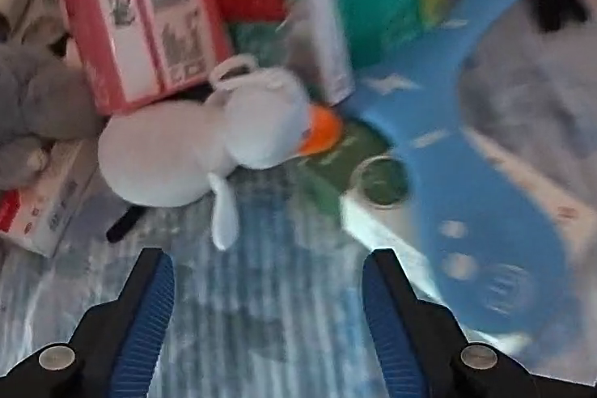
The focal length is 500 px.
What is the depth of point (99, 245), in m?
0.282
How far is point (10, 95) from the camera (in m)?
0.270
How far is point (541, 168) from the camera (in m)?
0.263
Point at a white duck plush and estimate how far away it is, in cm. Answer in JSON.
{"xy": [167, 153], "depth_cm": 25.6}
